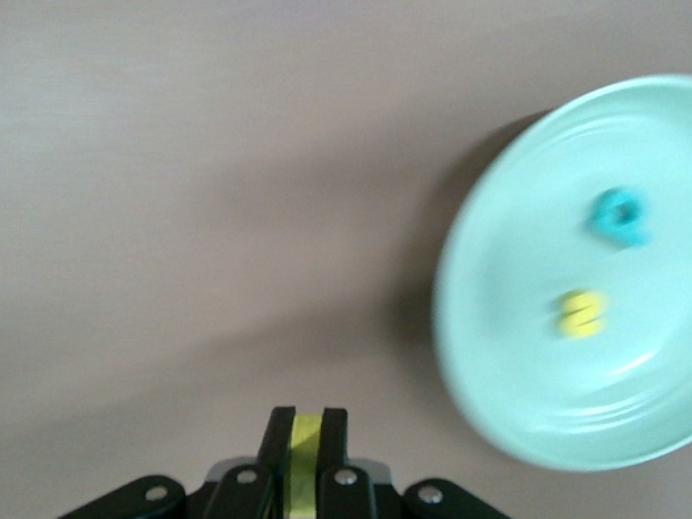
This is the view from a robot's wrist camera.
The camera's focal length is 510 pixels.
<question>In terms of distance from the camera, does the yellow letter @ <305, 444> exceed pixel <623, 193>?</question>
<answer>No</answer>
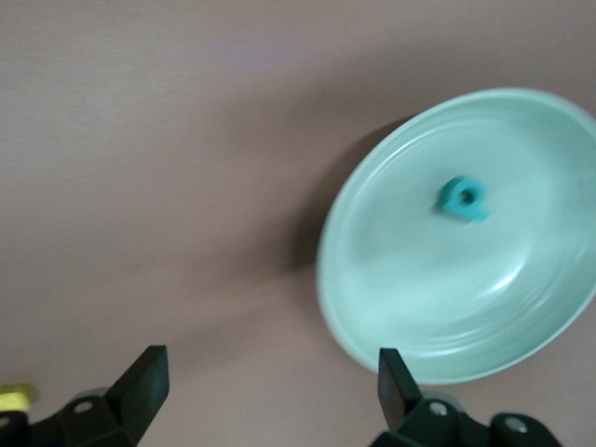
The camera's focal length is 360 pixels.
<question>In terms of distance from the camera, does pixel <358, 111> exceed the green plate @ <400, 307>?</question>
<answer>No</answer>
